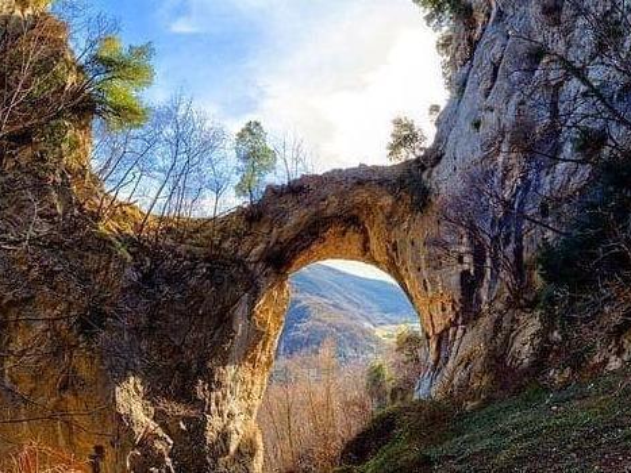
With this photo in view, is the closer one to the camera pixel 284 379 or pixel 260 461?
pixel 260 461

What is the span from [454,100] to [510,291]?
8581 millimetres

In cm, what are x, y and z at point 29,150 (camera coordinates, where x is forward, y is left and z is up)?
(1600, 721, 216)

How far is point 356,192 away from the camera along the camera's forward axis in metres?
20.2

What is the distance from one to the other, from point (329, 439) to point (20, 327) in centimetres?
1750

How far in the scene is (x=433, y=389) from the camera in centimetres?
1664

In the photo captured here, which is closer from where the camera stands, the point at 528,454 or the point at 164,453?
the point at 528,454

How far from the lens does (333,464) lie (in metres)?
21.2

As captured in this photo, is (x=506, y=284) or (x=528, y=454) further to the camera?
(x=506, y=284)

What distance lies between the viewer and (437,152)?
20.4m

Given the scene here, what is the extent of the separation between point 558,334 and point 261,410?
2892 centimetres

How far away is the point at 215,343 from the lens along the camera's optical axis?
17.8m

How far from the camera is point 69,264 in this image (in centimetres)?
1567

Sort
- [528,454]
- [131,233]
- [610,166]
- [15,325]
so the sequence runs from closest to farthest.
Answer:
[528,454]
[610,166]
[15,325]
[131,233]

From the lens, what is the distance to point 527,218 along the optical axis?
13711 mm

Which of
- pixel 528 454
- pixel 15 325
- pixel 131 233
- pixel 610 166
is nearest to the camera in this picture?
pixel 528 454

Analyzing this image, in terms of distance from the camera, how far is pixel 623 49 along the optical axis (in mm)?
13694

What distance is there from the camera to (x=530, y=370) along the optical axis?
1230 centimetres

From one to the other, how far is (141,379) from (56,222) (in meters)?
4.41

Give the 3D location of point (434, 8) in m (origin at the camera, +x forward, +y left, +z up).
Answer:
(23.45, -4.47, 8.55)

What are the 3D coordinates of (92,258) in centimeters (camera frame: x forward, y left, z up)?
(1615, 568, -57)

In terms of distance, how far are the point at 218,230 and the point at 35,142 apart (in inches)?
228

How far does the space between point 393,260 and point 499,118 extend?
5.97m
